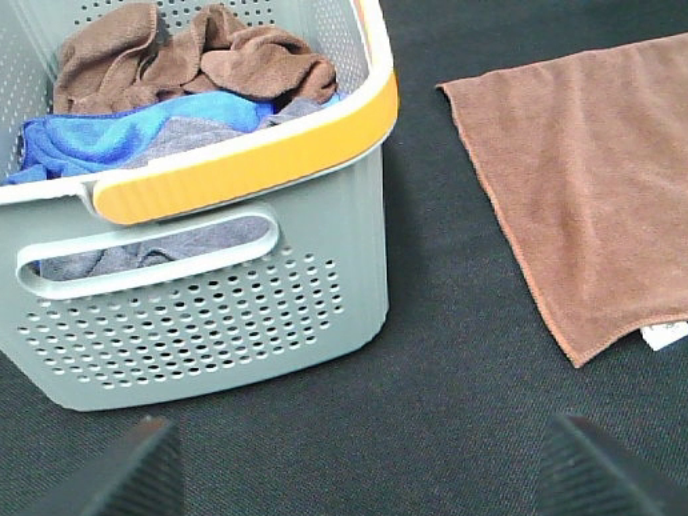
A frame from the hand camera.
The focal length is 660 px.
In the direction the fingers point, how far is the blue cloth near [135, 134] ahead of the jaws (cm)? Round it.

38

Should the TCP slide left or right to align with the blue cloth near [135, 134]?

left

